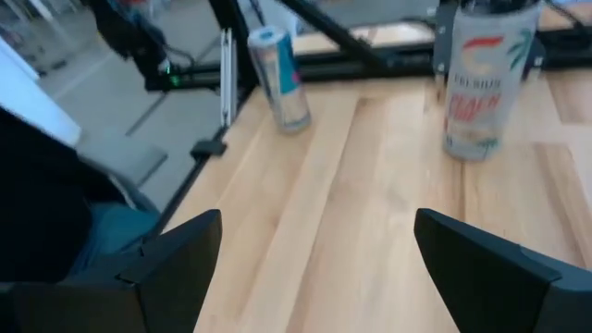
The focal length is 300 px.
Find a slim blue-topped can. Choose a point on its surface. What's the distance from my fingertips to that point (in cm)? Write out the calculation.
Where the fingertips would meet: at (322, 219), depth ≈ 10.9 cm
Slim blue-topped can: at (278, 76), depth ≈ 36.8 cm
Forward = object depth - fingertip depth = 36.8 - 10.9 = 25.9 cm
Right of the fingertips ≈ -2.8 cm
Down from the fingertips ≈ -13.1 cm
Total distance = √(forward² + right² + down²) = √(25.9² + (-2.8)² + (-13.1)²) = 29.2 cm
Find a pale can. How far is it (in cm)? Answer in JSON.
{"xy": [479, 79], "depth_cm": 25.0}
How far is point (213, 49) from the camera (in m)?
2.904
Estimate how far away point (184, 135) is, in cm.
200.3
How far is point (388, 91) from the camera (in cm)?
44.0
